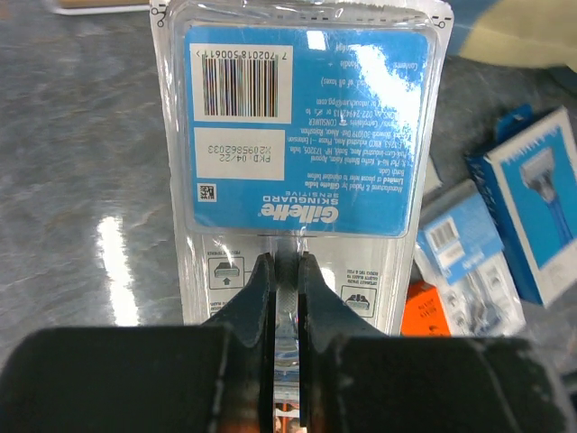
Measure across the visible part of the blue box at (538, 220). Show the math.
Actual span: about 21.3 cm
Edges: (510, 113), (559, 295)
Span in pixels = sqrt((559 - 510)^2 + (295 - 113)^2) = 188 px
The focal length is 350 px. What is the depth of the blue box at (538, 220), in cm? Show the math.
Distance from the camera = focal length * actual span / span in pixels = 350 * 21.3 / 188 = 39.7 cm
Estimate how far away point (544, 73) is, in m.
0.409
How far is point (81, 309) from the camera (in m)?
0.273
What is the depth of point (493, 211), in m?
0.377
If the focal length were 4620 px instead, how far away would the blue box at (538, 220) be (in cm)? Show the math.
Distance from the camera = focal length * actual span / span in pixels = 4620 * 21.3 / 188 = 523.4 cm
